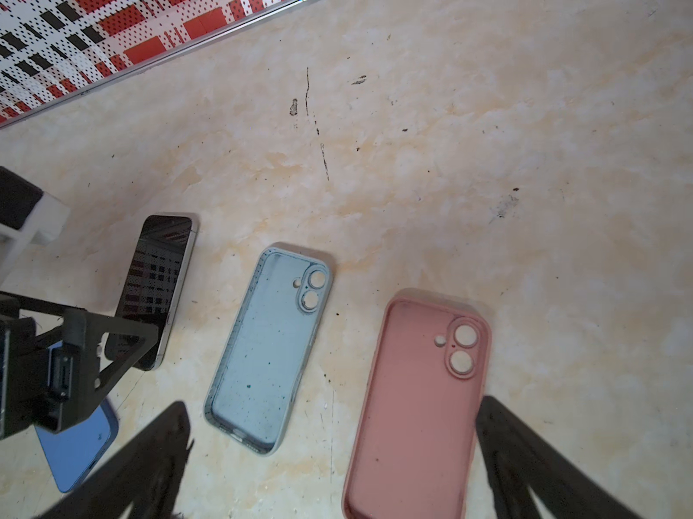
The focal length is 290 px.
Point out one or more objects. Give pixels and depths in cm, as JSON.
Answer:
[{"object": "empty pink phone case", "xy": [416, 405], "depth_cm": 21.0}]

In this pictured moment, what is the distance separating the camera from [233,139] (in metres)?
0.326

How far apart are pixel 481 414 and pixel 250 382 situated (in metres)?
0.203

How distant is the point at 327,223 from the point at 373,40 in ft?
0.671

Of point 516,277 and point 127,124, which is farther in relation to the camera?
point 127,124

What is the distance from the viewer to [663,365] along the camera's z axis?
0.623 feet

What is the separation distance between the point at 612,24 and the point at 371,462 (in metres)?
0.385

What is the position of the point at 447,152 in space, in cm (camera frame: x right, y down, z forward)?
(8.8, -8.8, 26.0)

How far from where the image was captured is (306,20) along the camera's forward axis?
352 millimetres

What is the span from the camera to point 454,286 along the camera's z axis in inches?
9.01

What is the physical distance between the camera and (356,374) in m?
0.228

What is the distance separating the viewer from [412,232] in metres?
0.248

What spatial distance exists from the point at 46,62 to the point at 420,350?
0.686m

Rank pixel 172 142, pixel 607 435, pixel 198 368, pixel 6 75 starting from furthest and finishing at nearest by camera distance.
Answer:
pixel 6 75 → pixel 172 142 → pixel 198 368 → pixel 607 435

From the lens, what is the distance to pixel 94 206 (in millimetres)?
351

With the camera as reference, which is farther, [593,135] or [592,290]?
[593,135]

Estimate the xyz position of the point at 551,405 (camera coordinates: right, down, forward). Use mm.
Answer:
(130, 88, 196)

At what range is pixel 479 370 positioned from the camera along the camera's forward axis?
0.679 feet
